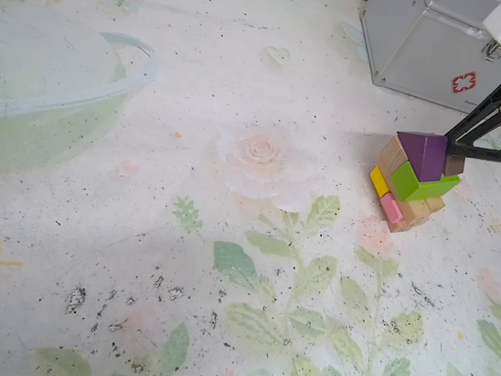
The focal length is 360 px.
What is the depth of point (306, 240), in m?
0.362
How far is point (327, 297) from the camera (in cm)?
34.0
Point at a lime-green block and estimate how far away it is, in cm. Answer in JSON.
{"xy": [410, 189], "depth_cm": 35.8}
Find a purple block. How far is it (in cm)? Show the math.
Pixel: (425, 147)
Opposite edges: (419, 180), (422, 134)
Size in pixels = sqrt((422 - 419)^2 + (180 - 134)^2) = 46 px
True size ≈ 4.1 cm
Distance from the camera = focal length * true size / size in pixels = 360 * 4.1 / 46 = 32.1 cm
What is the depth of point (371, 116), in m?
0.494
